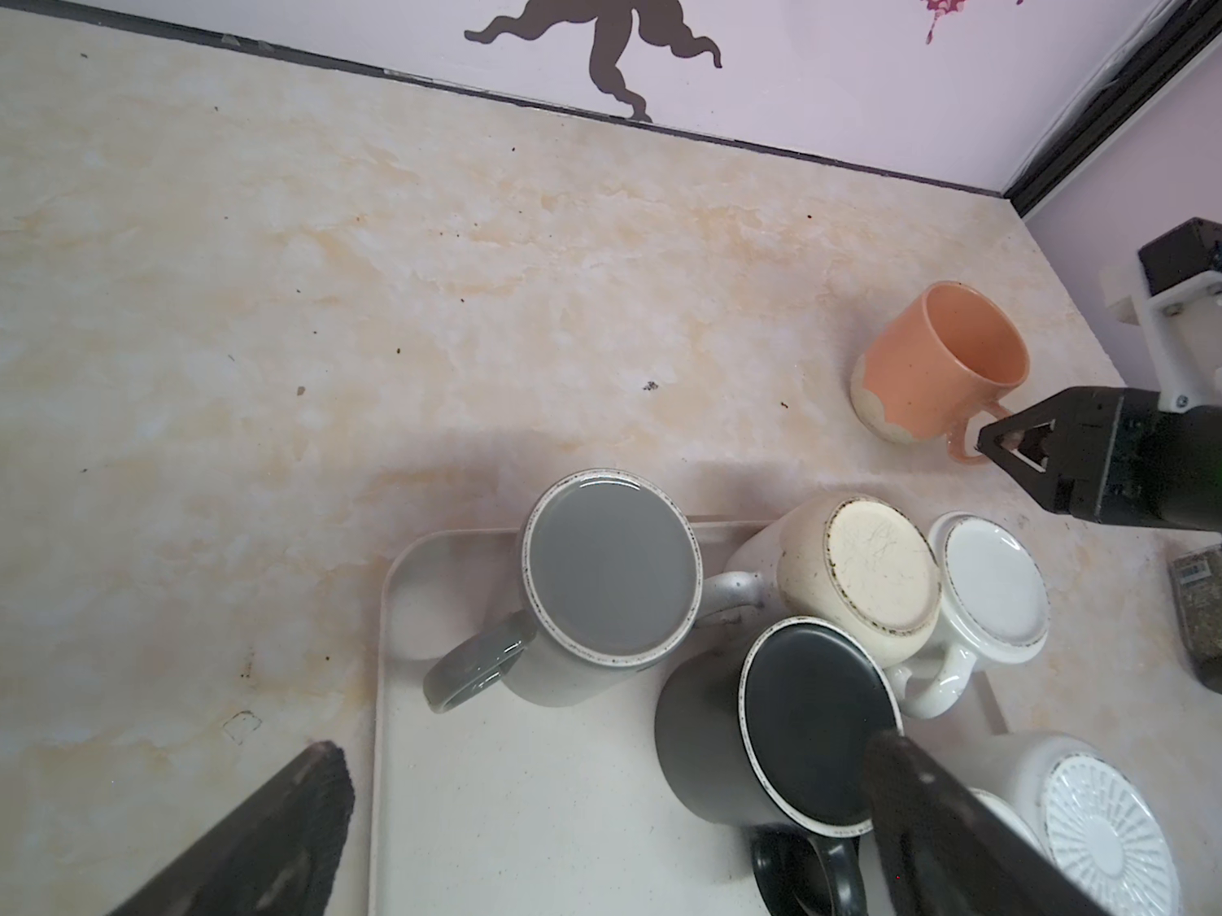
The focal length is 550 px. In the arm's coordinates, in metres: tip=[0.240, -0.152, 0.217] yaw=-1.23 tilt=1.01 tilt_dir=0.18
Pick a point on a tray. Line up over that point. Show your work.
Tray: pixel (543, 862)
Spot straight below the gripper: (489, 797)
Offset right in the picture ~ 0.028 m
Offset up in the picture ~ -0.026 m
Picture right, in the arm's axes = (cos(yaw), sin(yaw)) = (cos(-1.23), sin(-1.23)) = (0.334, -0.942)
Picture up, in the arm's axes = (-sin(yaw), cos(yaw)) = (0.942, 0.334)
Move = offset right * picture right + offset up * picture up = 0.028 * (0.334, -0.942) + (-0.026) * (0.942, 0.334) = (-0.015, -0.035) m
Goal = tip + move = (0.240, -0.152) + (-0.015, -0.035) = (0.225, -0.187) m
Distance to move = sqrt((-0.015)**2 + (-0.035)**2) = 0.038 m
Lined up before the move (within 0.02 m)? 0.038 >= 0.02, so no
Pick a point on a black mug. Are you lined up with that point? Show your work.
Black mug: pixel (771, 709)
Spot straight below the gripper: (489, 797)
Offset right in the picture ~ 0.103 m
Offset up in the picture ~ 0.028 m
Picture right, in the arm's axes = (cos(yaw), sin(yaw)) = (cos(-1.23), sin(-1.23)) = (0.334, -0.942)
Picture up, in the arm's axes = (-sin(yaw), cos(yaw)) = (0.942, 0.334)
Move = offset right * picture right + offset up * picture up = 0.103 * (0.334, -0.942) + 0.028 * (0.942, 0.334) = (0.061, -0.088) m
Goal = tip + move = (0.240, -0.152) + (0.061, -0.088) = (0.301, -0.240) m
Distance to move = sqrt(0.061**2 + (-0.088)**2) = 0.107 m
Lined up (within 0.02 m)? 0.107 >= 0.02, so no
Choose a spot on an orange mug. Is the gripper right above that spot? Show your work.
Orange mug: pixel (945, 360)
Spot straight below the gripper: (489, 797)
Offset right in the picture ~ 0.277 m
Offset up in the picture ~ 0.242 m
Picture right, in the arm's axes = (cos(yaw), sin(yaw)) = (cos(-1.23), sin(-1.23)) = (0.334, -0.942)
Picture up, in the arm's axes = (-sin(yaw), cos(yaw)) = (0.942, 0.334)
Move = offset right * picture right + offset up * picture up = 0.277 * (0.334, -0.942) + 0.242 * (0.942, 0.334) = (0.320, -0.180) m
Goal = tip + move = (0.240, -0.152) + (0.320, -0.180) = (0.560, -0.332) m
Distance to move = sqrt(0.320**2 + (-0.180)**2) = 0.367 m
Lined up (within 0.02 m)? 0.367 >= 0.02, so no
